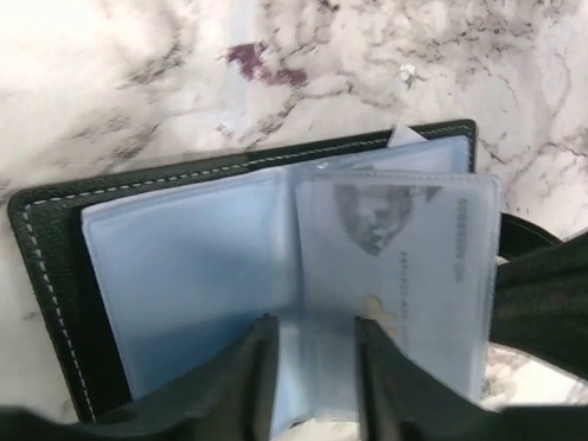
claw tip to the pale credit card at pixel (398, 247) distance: 1.6 inches.
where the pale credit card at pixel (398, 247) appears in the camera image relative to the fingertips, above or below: Above.
